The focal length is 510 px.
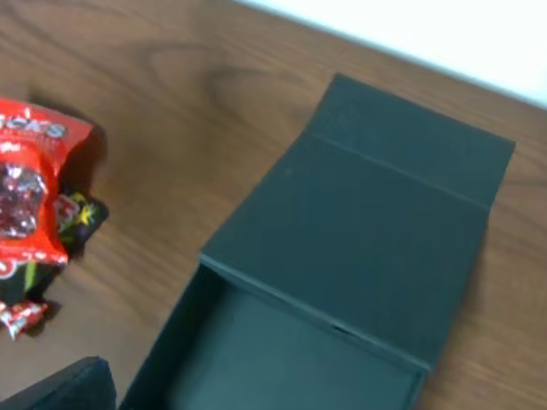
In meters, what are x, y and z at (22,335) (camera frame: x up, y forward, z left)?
(-0.121, 0.511, 0.228)

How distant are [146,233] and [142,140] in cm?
10.2

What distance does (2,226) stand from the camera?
0.503 meters

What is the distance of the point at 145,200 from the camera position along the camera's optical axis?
0.535 meters

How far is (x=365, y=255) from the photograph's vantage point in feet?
1.383

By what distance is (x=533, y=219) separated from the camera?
45.3 cm

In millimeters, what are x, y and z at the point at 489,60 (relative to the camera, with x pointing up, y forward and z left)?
(146, 487, -217)

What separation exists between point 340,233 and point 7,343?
0.326 m

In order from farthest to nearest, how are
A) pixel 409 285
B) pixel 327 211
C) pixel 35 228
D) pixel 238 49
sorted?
1. pixel 238 49
2. pixel 35 228
3. pixel 327 211
4. pixel 409 285

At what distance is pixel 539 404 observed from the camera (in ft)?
1.316

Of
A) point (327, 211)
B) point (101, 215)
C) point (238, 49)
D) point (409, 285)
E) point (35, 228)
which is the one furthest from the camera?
point (238, 49)

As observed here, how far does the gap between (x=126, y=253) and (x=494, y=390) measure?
1.188 ft

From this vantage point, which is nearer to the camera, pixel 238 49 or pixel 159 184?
pixel 159 184

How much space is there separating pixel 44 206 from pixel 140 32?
231mm

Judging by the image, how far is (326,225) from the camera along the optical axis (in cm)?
44.1

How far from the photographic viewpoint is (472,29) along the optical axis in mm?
465

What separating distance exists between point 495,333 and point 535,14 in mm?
283

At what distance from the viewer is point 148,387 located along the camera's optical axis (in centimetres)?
42.9

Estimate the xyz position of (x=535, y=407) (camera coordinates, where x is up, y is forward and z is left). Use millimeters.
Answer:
(-172, 401, -221)

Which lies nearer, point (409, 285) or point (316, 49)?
point (409, 285)

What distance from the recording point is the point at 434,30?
19.37 inches

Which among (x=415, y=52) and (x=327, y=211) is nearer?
(x=327, y=211)

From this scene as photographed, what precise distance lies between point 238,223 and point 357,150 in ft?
0.493
